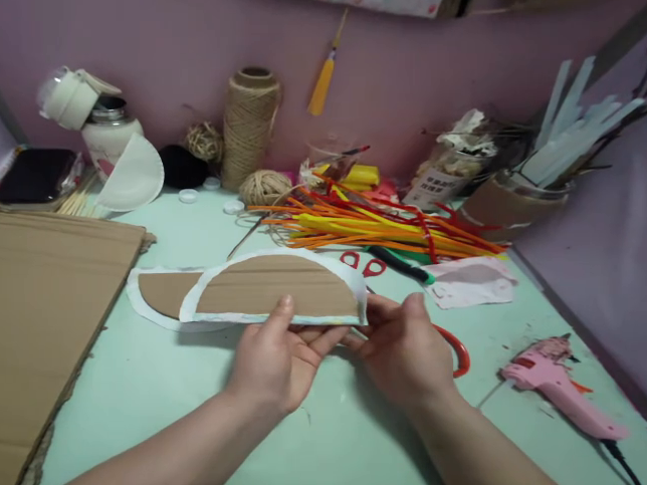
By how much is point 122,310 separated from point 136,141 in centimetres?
29.8

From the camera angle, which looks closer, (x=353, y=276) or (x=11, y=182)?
(x=353, y=276)

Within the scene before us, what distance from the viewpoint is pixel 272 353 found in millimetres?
230

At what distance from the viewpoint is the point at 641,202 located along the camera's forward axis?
0.462 metres

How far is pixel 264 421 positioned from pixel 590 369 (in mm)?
402

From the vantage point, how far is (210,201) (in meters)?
0.490

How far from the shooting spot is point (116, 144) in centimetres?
39.6

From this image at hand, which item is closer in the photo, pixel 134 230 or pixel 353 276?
pixel 353 276

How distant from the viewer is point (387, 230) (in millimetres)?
481

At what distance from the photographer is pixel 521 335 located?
44.4 centimetres

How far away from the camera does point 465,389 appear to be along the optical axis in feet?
1.157

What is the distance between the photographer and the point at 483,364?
0.386 m

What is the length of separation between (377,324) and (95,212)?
0.420 metres

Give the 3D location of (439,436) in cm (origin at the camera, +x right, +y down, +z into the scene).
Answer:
(9.0, 20.1, 25.0)

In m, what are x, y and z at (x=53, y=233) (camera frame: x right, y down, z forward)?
(-0.313, -0.020, 0.313)

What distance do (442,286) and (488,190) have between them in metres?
0.176

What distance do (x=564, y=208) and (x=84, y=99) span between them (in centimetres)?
61.2

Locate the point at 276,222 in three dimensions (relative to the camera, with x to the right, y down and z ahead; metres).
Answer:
(-0.073, -0.040, 0.486)

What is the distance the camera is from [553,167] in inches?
18.23

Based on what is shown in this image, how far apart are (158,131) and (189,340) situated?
0.392 metres
